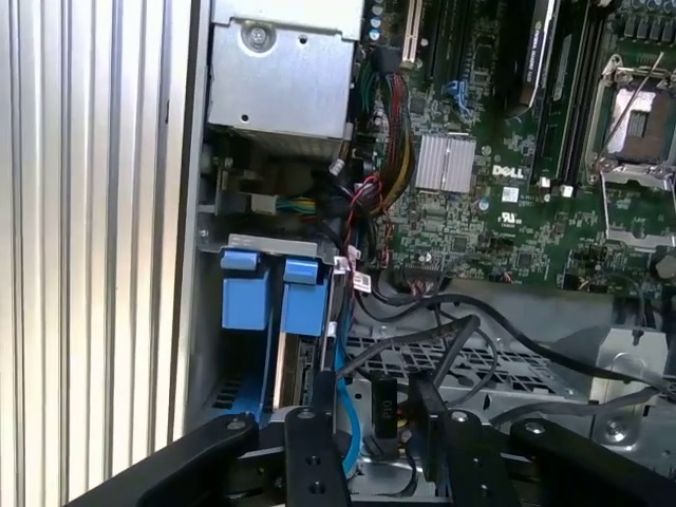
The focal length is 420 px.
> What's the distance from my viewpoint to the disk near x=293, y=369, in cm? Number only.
22.1
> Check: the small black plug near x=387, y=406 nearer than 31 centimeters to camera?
yes
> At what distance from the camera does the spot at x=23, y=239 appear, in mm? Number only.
342
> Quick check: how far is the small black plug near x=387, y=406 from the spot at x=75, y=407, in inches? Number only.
13.0
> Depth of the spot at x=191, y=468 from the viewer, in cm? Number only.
9.4
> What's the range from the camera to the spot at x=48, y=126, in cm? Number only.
33.1
